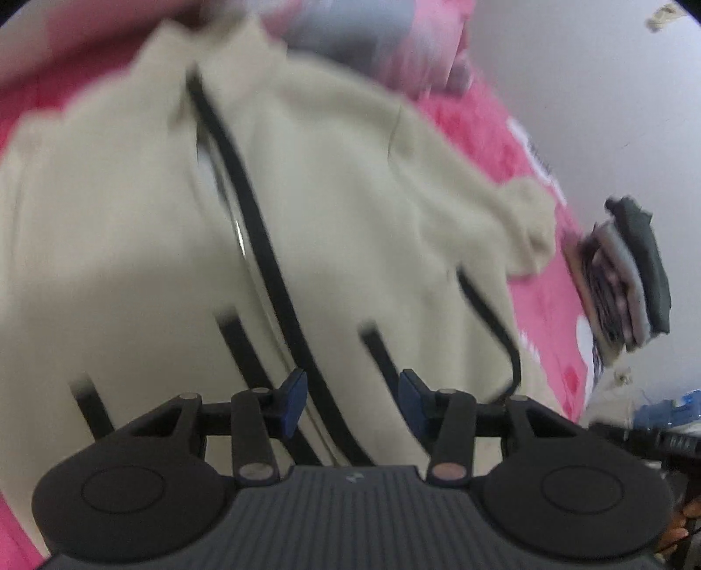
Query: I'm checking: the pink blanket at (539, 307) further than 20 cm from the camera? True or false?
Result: true
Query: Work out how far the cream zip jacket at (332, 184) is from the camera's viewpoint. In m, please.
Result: Approximately 0.252 m.
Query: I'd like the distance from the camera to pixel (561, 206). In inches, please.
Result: That's 23.7 in.
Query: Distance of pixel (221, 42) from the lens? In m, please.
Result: Looks like 0.235 m.
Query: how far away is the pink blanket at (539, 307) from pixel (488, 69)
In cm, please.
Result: Around 147.3 cm, point to point.
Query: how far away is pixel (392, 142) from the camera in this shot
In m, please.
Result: 0.298 m, roughly.
